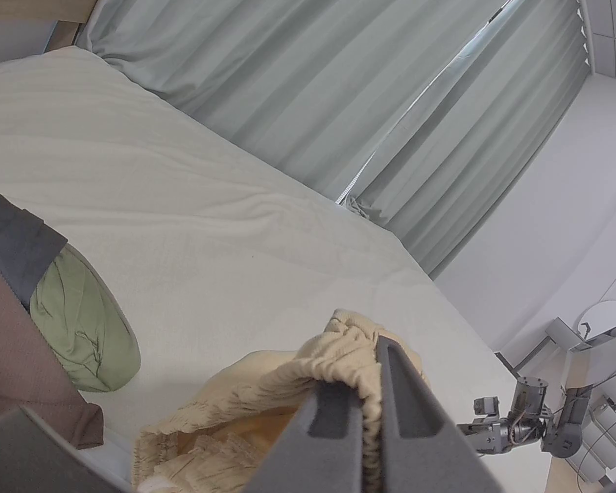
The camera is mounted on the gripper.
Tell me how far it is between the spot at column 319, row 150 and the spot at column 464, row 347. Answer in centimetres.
Approximately 108.4 centimetres
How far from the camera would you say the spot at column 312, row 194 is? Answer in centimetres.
Approximately 122.3 centimetres
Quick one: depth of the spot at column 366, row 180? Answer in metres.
Approximately 1.389 metres
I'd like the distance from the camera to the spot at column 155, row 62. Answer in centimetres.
Approximately 76.9 centimetres
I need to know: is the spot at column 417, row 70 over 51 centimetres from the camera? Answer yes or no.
Yes
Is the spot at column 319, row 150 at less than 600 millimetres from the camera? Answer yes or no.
No
